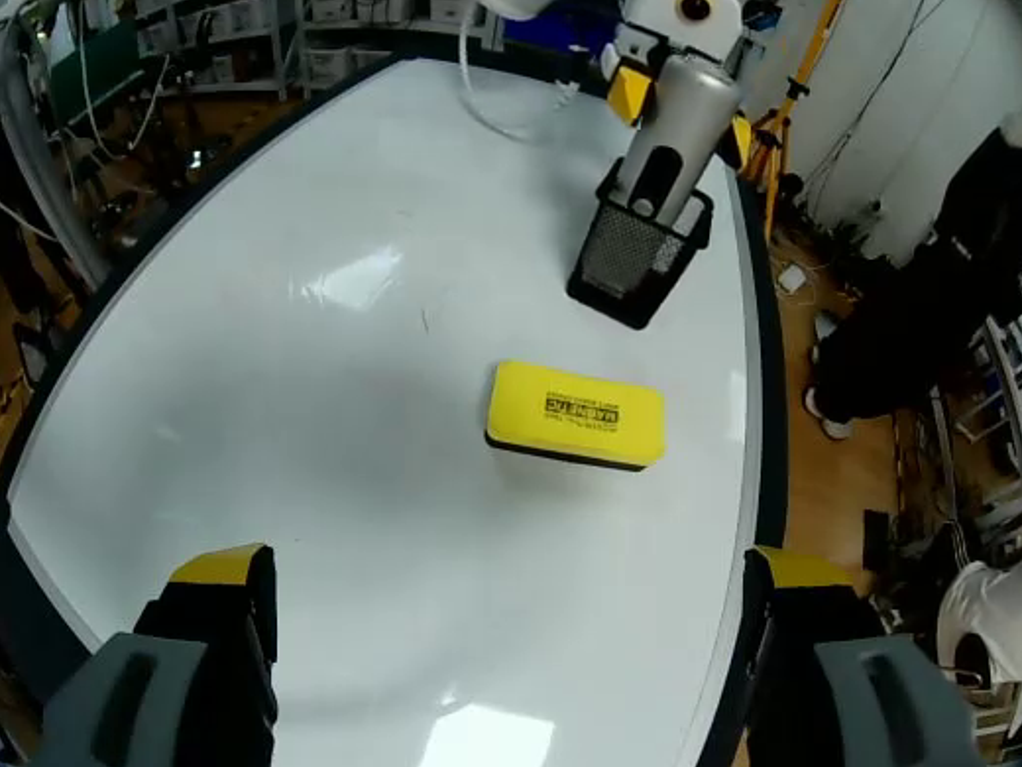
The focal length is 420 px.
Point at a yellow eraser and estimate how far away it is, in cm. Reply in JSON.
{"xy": [549, 413], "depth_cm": 24.1}
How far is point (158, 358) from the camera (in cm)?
24.2
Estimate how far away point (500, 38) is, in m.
1.42
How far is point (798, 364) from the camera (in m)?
1.41
